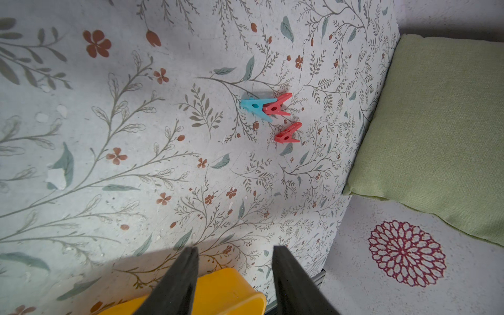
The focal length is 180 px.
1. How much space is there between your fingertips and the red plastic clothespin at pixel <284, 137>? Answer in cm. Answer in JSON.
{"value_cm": 20.2}
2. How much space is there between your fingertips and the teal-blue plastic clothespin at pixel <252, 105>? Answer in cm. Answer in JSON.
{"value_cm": 16.7}
